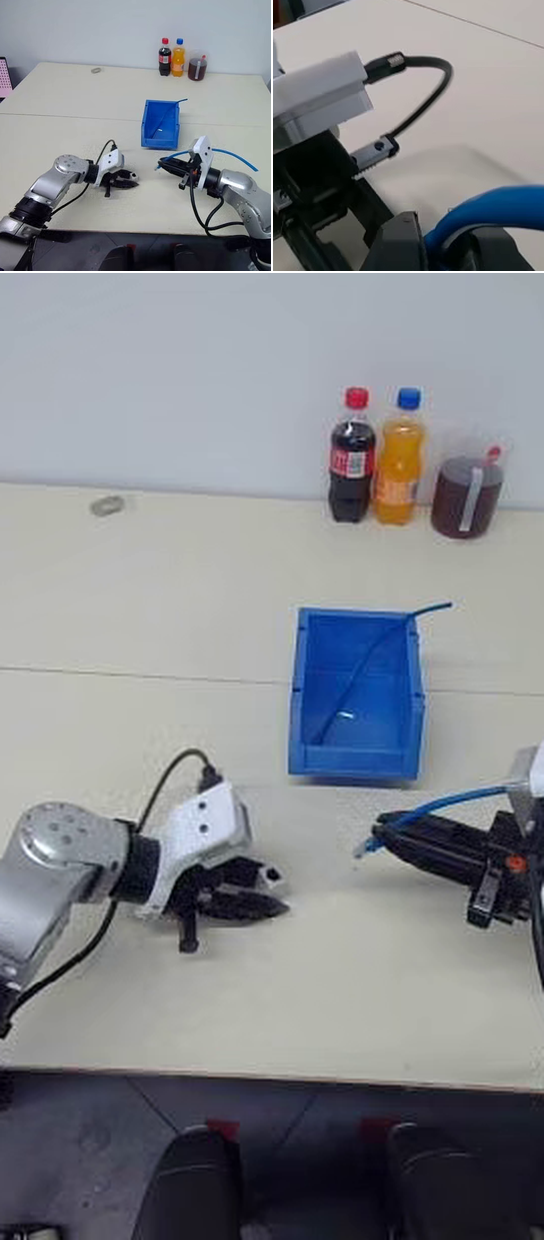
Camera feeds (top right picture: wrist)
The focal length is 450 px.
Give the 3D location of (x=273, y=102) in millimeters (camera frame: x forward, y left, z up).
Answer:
(167, 50, 12)

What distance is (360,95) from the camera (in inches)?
7.34

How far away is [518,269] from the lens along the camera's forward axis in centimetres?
7.3

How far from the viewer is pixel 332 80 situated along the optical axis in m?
0.18

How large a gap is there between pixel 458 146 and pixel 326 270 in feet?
0.52

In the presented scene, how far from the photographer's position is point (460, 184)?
29.8cm

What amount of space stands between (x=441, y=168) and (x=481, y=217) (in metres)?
0.24

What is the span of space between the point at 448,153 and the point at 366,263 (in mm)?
257

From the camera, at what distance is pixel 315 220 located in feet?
0.74

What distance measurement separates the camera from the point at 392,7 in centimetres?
68.4

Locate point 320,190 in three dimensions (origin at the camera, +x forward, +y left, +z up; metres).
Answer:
(0.219, 0.044, -0.028)

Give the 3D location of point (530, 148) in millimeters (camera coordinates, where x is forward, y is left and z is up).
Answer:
(316, -85, -9)

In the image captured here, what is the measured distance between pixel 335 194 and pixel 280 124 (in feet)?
0.22

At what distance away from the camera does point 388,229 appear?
84 millimetres

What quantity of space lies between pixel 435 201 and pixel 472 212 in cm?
21.6

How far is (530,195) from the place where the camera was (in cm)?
6.5

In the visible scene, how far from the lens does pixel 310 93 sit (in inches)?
6.78
